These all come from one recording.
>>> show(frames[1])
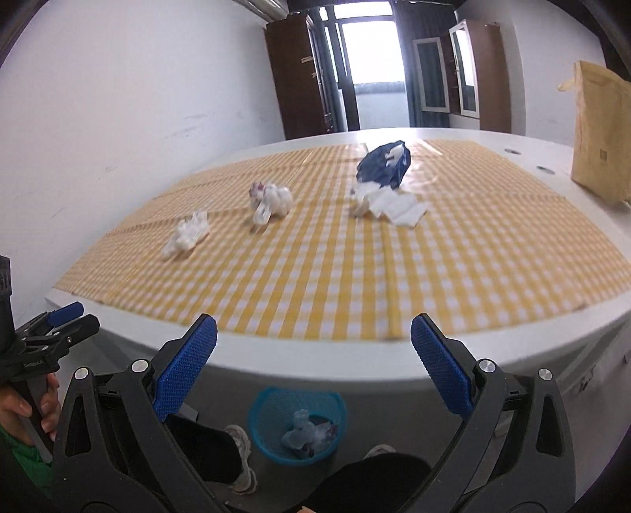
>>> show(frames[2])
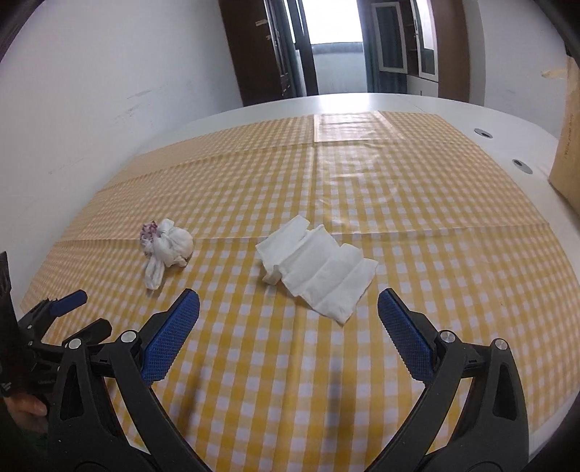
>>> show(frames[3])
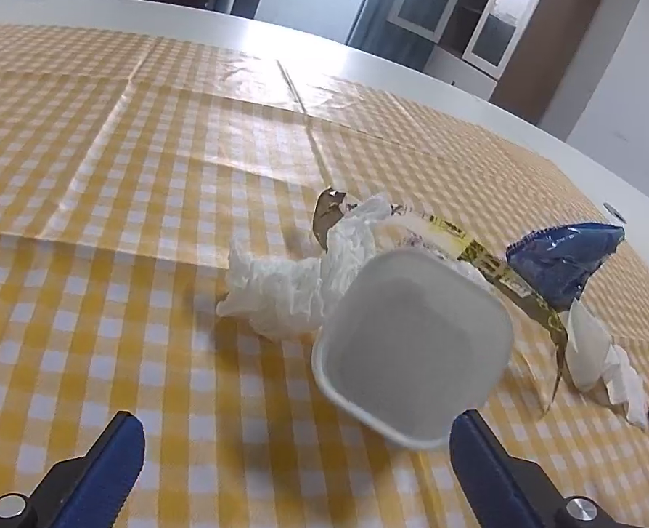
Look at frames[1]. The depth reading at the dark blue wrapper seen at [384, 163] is 37.1 cm.
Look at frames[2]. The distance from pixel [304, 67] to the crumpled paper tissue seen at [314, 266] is 337.6 cm.
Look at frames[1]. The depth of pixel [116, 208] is 65.1 cm.
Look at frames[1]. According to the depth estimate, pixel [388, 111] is 310.7 cm from the camera.
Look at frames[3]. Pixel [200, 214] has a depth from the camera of 26.5 cm.
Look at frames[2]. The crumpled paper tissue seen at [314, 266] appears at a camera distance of 20.1 cm.
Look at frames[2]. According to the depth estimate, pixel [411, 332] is 7.3 cm from the camera.
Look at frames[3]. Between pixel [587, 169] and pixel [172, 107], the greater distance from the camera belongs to pixel [587, 169].
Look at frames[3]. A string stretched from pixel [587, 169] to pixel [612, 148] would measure 165.0 cm.
